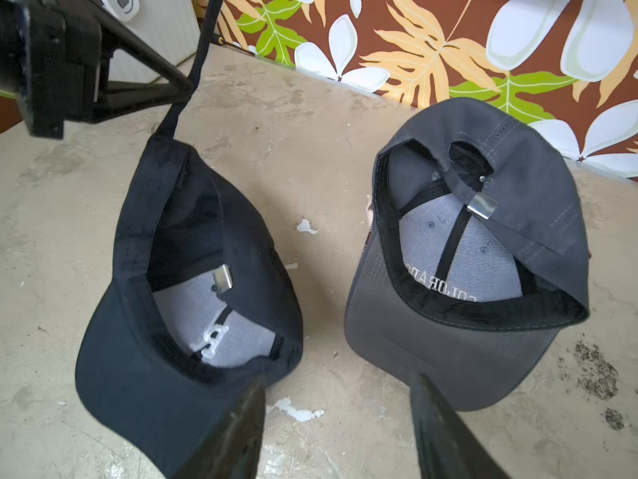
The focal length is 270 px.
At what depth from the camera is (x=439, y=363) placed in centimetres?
25.8

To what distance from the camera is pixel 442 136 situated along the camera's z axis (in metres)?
0.229

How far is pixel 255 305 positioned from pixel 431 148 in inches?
7.48

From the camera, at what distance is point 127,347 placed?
0.226 meters

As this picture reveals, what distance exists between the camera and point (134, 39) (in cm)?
19.1

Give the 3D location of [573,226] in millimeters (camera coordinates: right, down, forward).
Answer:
(206, -10, 203)

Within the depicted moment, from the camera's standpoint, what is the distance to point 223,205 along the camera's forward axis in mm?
248

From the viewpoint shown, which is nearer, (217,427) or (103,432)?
(217,427)

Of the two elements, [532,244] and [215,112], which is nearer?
[532,244]

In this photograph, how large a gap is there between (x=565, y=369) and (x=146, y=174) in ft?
1.539

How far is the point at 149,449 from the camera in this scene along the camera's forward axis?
230mm

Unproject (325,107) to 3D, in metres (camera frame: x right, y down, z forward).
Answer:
(0.015, -0.245, 0.532)

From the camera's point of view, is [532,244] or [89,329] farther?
[89,329]

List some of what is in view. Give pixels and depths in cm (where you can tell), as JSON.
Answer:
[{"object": "grey cap", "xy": [473, 249], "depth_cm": 29.2}, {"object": "black strap", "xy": [199, 50]}]

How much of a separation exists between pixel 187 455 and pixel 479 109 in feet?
1.202

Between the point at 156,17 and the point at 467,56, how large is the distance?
576 millimetres

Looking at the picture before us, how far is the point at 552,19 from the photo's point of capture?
36.7cm

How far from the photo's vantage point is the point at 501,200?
238 millimetres
